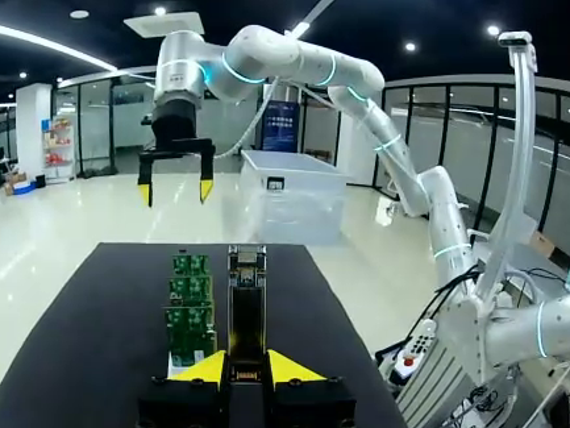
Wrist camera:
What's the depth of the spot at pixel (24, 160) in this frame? The camera is 3.78 m from the spot at pixel (24, 160).
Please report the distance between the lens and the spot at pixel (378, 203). Roughly 5.02 m.
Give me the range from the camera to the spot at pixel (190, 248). Looks like 0.81 m.
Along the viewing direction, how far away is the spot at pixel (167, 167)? 5.28 m.
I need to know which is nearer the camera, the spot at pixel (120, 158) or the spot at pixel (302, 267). That's the spot at pixel (302, 267).
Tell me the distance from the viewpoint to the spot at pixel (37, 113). Looks like 3.82 m.
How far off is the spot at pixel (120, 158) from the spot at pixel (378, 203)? approx 5.24 m
